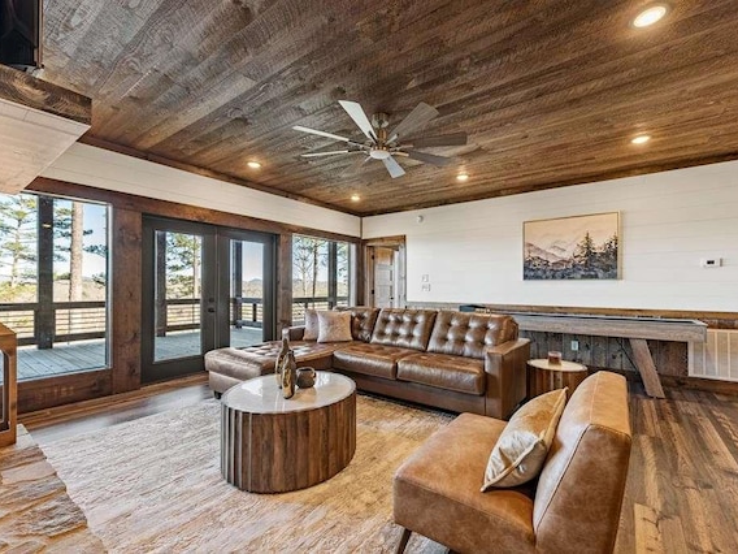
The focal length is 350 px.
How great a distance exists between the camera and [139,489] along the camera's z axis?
2.18 meters

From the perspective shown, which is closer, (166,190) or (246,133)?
(246,133)

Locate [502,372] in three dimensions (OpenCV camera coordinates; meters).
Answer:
(1.16, 0.83, 3.00)

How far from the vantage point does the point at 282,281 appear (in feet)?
18.7

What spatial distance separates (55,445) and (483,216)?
5.63m

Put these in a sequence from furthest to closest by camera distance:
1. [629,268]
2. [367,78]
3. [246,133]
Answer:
[629,268], [246,133], [367,78]

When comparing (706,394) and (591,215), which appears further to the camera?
(591,215)

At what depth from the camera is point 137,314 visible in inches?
165

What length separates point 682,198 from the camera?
161 inches

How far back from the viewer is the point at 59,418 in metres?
3.38

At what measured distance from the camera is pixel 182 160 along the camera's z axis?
4.55 metres

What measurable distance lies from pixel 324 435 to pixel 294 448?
192 millimetres

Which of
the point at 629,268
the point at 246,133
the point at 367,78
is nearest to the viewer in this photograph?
the point at 367,78

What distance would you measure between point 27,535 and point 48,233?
375cm

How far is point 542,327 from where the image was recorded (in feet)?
14.3

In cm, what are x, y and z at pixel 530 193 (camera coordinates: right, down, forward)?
(246, -127, 521)

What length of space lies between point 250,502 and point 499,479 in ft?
4.82

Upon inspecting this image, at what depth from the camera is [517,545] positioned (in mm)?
1213

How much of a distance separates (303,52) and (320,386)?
2314 millimetres

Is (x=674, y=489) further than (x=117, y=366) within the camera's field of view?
No

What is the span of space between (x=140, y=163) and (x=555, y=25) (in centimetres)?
438

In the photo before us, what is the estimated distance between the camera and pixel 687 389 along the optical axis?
13.1 feet

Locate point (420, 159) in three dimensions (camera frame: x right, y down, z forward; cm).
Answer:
(46, -104, 311)
